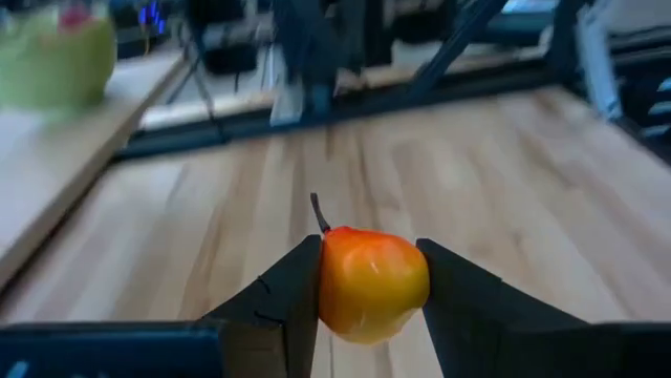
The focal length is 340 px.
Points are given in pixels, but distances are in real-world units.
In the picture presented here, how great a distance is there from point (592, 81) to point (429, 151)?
0.780ft

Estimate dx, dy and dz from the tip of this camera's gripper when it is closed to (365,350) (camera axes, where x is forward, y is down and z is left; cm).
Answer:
(15.4, 10.4, -1.1)

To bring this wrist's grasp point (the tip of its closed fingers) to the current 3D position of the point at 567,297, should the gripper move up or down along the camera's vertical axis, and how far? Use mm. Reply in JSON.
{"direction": "down", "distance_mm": 64}

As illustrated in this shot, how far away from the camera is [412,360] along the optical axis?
0.25m

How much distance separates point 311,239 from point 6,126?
0.42 metres

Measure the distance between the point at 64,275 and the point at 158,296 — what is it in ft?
0.45

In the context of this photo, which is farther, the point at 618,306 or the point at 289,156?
the point at 289,156

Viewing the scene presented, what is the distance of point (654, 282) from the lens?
0.26m

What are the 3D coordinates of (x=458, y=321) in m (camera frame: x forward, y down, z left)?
(0.075, 0.029, -0.027)

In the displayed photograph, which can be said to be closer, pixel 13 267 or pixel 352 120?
pixel 13 267

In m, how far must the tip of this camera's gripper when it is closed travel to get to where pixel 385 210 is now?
0.27

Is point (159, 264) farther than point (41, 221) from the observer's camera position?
Yes

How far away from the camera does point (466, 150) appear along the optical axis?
430 millimetres

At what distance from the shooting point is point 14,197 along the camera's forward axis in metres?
0.24

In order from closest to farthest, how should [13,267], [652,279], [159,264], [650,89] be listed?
[13,267] < [652,279] < [159,264] < [650,89]

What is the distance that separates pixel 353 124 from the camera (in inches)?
20.53

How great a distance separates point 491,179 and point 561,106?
0.629 feet

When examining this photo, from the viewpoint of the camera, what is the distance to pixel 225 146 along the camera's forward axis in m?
0.53

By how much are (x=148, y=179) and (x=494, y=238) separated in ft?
1.54

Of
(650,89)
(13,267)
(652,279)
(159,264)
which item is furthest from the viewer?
(650,89)

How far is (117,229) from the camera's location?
1.396 ft

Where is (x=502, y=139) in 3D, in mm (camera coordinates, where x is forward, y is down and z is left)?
(434, -68, -211)

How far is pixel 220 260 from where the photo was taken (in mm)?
357

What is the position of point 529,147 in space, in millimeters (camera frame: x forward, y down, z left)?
(412, -55, -234)

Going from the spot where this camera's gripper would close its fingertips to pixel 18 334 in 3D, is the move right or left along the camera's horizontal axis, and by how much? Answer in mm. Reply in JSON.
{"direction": "left", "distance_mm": 43}

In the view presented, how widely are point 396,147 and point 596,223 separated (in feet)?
0.77

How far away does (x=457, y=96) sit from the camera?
0.52m
